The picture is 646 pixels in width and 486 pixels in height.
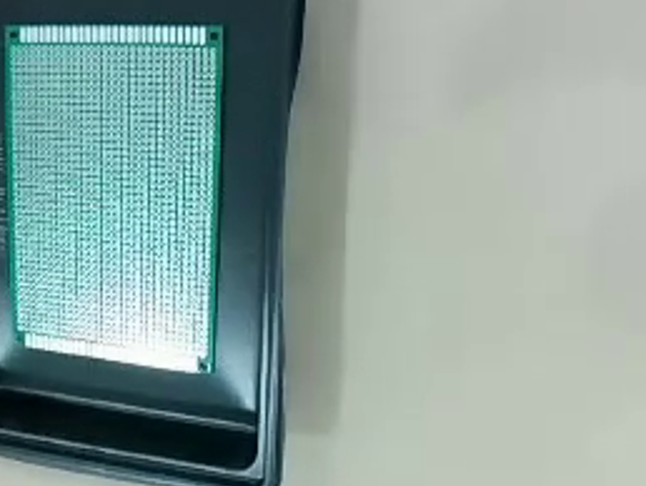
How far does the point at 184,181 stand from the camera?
11.79 inches

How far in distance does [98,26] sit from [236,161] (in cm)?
6.7

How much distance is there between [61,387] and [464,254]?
0.158 m

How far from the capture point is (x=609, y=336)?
284mm

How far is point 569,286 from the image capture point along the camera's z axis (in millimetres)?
283

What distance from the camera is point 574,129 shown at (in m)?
0.273

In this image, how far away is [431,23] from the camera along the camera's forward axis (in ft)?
0.898

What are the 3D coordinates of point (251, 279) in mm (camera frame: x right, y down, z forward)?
(-24, 12, 302)

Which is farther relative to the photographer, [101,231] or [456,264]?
[101,231]

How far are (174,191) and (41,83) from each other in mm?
62

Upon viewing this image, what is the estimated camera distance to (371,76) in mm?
281

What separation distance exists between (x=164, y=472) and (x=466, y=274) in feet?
0.400

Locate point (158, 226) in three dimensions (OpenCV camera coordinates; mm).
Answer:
(-56, -6, 305)

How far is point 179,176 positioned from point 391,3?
0.091 meters

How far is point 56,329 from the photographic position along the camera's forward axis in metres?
0.322

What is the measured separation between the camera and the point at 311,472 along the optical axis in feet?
1.032

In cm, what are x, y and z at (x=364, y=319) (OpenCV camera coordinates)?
(1.4, 2.5, 29.9)

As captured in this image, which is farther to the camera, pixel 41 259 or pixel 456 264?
pixel 41 259

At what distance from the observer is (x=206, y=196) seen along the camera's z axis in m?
0.299

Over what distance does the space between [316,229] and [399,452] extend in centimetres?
8.3
